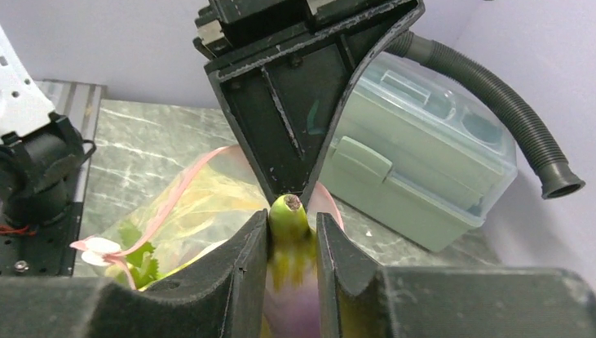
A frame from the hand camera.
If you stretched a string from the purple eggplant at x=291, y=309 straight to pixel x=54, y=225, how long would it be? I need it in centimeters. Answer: 42.8 cm
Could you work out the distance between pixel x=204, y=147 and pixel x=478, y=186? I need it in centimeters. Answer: 46.3 cm
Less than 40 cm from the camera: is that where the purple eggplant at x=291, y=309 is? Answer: yes
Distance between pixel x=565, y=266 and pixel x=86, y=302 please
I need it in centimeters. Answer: 71.9 cm
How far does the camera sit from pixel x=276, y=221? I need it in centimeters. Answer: 13.7 cm
